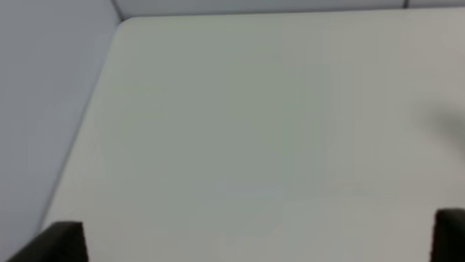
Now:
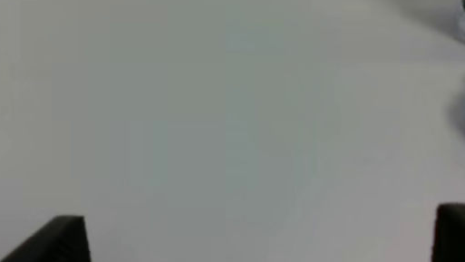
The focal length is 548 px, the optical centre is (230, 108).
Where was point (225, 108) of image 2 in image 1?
[323, 259]
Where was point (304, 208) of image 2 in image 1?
out of view
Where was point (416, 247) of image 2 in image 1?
out of view
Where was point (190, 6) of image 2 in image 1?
[290, 158]
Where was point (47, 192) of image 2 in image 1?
out of view
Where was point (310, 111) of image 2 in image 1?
out of view
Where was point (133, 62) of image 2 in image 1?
[246, 212]
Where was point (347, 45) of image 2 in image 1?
[425, 199]
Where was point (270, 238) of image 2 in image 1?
out of view
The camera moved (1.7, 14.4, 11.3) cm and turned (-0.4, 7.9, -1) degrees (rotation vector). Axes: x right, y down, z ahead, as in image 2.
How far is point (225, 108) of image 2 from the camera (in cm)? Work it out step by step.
In image 1: (323, 259)
Lens distortion: small
With the camera's turn undone = (323, 259) rotated by (0.4, -7.9, 1) degrees = (244, 254)
Parallax in y = 254 − 108 = 146 px
Pixels from centre = 254 − 108 = 146 px
Depth = (focal length × move down − pixels from centre × move ahead) ÷ parallax = (548 × 14.4 − 146 × 11.3) ÷ 146 = (7891.2 − 1649.8) ÷ 146 = 6241.4 ÷ 146 = 42.7 cm
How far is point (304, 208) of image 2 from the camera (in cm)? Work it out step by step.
In image 1: out of view, so can't triangulate
Estimated depth ≈ 37.5 cm
